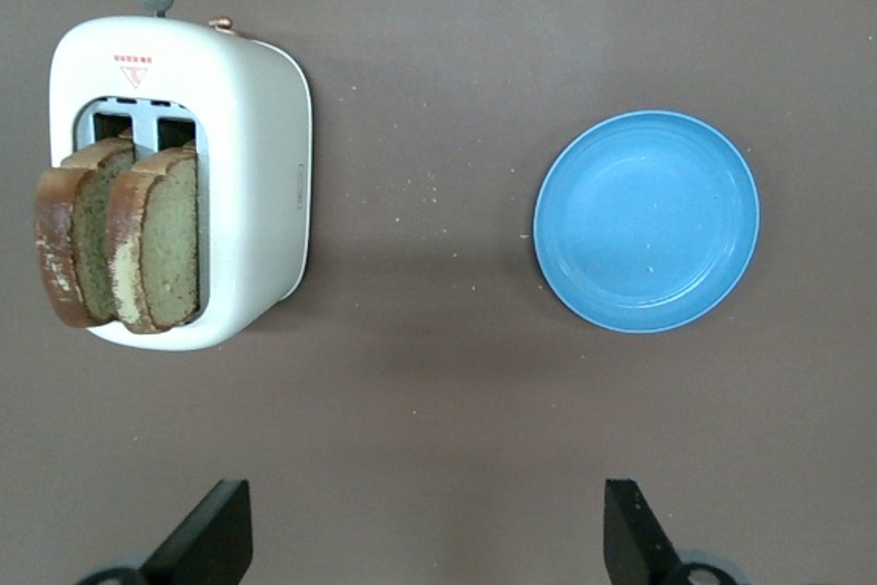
- If you swept your gaze across the photo from one side edge to the other, which edge, right or left, should you start from to reach the slice at column 71, row 192 as early as possible?
- left
- Quick one, camera's view: which side of the slice at column 71, row 192 is closer to the gripper, left or right?
- right
